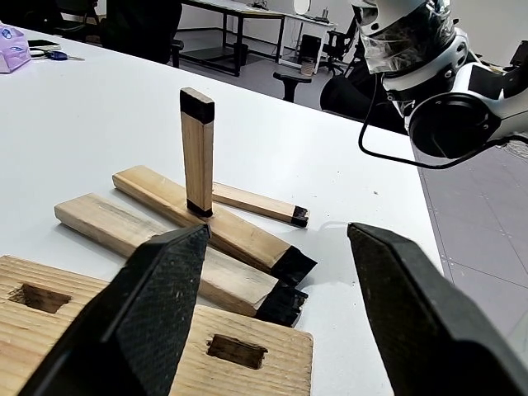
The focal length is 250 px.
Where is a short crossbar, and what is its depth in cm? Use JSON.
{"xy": [198, 152], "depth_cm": 20.6}
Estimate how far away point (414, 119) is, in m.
0.244
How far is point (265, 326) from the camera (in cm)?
17.8
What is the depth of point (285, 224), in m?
0.300
